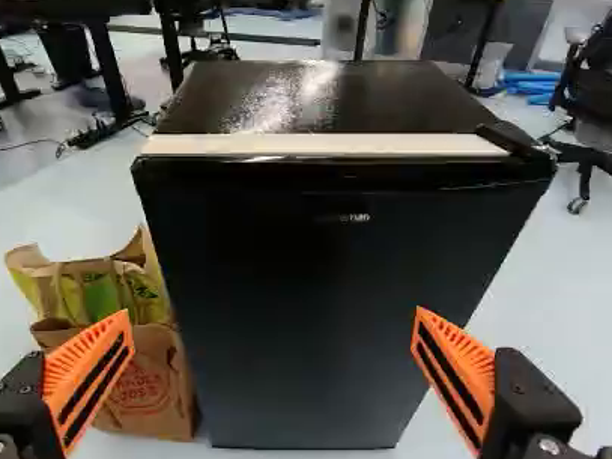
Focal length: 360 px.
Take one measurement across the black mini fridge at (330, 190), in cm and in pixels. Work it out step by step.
Actual size ≈ 77.5 cm
Opposite edges: (201, 411), (407, 62)
Size in pixels = sqrt((407 - 201)^2 + (411 - 62)^2) = 405 px
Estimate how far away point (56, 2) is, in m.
1.514
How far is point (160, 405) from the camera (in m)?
0.860
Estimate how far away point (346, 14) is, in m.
3.075
